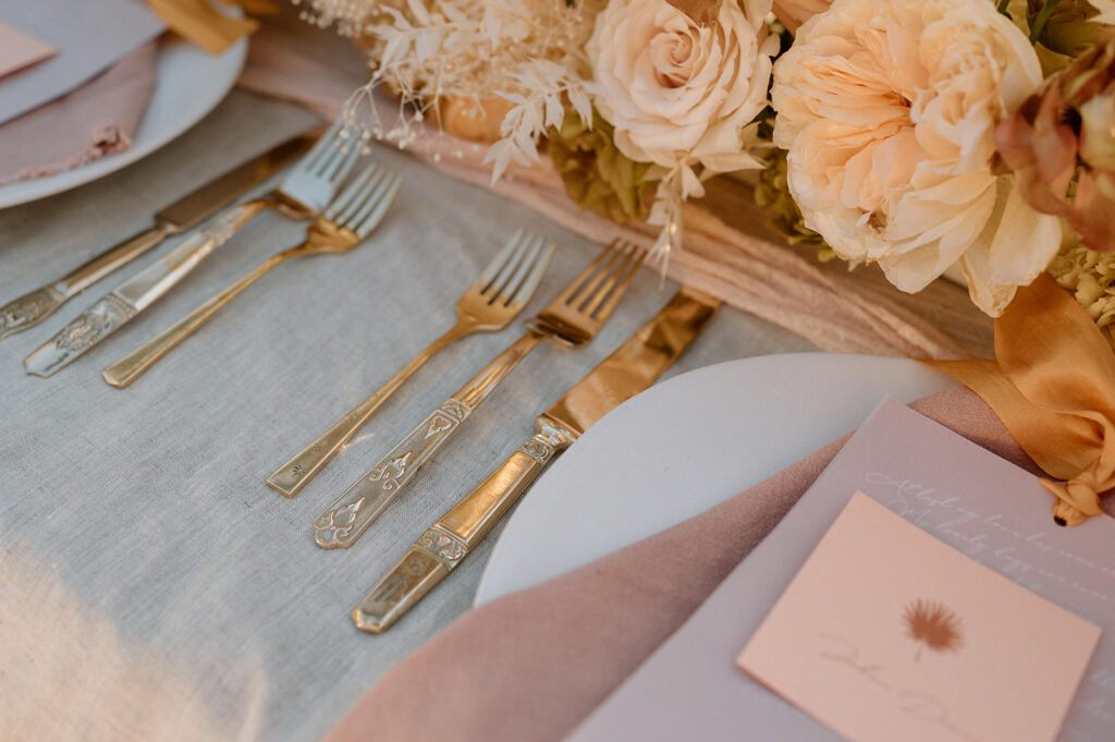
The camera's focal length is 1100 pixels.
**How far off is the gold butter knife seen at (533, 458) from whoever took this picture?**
Roughly 18 inches.

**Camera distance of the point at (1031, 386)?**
The camera is 17 inches from the point at (1031, 386).

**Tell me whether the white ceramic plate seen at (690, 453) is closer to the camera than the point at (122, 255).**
Yes.

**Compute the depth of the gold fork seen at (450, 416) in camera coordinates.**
19 inches or so.

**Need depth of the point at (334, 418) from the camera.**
19 inches or so.

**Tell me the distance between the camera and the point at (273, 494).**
Roughly 18 inches.

